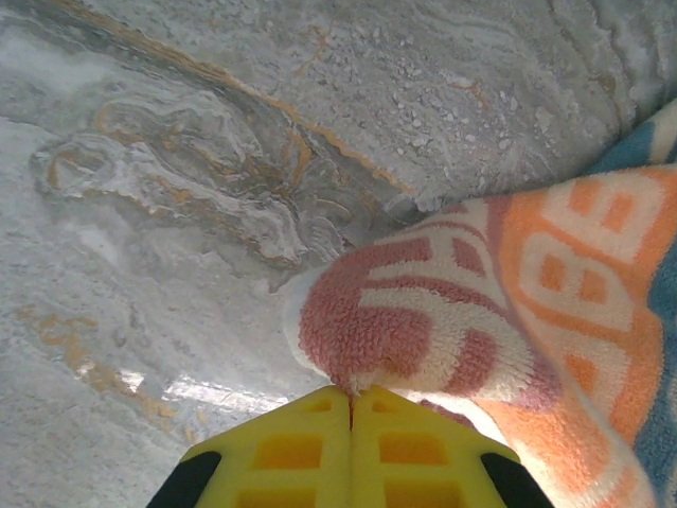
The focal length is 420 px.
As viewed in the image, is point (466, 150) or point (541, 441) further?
point (466, 150)

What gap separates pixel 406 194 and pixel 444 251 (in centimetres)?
6.1

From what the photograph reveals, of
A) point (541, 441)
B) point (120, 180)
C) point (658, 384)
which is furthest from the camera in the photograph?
point (120, 180)

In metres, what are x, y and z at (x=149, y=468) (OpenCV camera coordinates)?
(-0.080, 0.091, 0.177)

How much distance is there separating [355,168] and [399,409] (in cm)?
11.2

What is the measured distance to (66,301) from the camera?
0.527 feet

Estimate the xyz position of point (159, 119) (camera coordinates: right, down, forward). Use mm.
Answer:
(-67, -50, 155)

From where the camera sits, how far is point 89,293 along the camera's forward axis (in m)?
0.161

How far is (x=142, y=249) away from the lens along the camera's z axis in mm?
162

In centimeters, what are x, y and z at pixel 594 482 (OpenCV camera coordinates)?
(6.3, 5.6, 10.1)

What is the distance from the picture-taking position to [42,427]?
0.167 metres

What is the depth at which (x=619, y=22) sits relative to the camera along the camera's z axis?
0.580ft

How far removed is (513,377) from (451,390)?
0.046ft

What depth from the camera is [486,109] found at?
0.174 metres

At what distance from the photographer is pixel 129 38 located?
0.149 m

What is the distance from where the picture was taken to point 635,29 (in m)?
0.178

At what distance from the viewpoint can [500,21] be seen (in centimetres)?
16.9

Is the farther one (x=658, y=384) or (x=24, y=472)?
(x=24, y=472)

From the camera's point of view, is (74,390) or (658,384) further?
(74,390)

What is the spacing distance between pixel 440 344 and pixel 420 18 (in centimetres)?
13.6

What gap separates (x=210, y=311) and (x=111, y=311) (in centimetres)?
3.8

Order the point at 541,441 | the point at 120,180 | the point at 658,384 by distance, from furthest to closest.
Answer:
the point at 120,180 → the point at 658,384 → the point at 541,441
